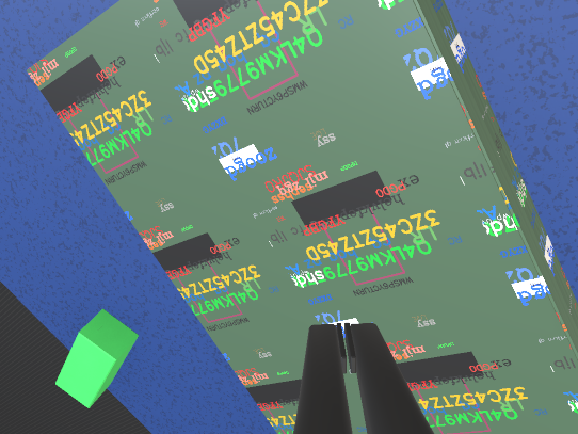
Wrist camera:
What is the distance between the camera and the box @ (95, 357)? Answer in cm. around 37.9 centimetres
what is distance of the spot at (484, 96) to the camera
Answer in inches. around 9.0 inches
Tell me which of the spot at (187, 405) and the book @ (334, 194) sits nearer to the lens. the book @ (334, 194)
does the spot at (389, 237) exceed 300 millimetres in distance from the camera nope
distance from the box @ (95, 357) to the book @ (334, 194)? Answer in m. around 0.219 metres
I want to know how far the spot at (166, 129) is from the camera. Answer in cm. around 25.8 centimetres
